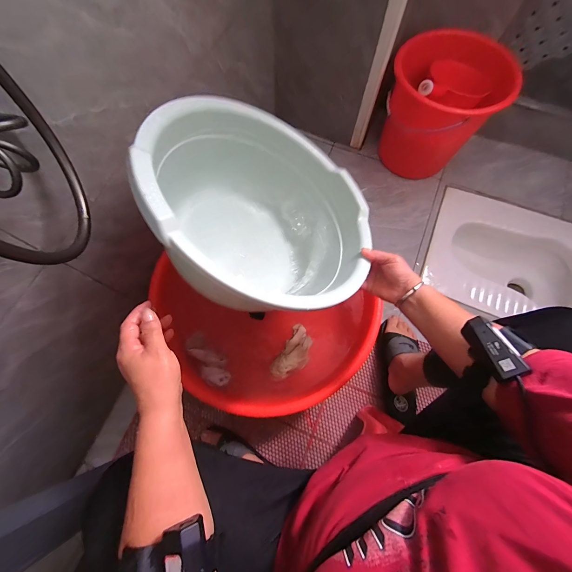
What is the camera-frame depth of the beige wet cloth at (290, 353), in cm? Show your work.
Opposite edges: (304, 327), (275, 379)
Actual size across the line of sight ≈ 14.2 cm
Size in pixels = √((304 − 275)² + (379 − 327)²) = 60 px
Focal length ≈ 270 px
Depth = focal length × actual size / size in pixels = 270 × 14.2 / 60 = 63.9 cm
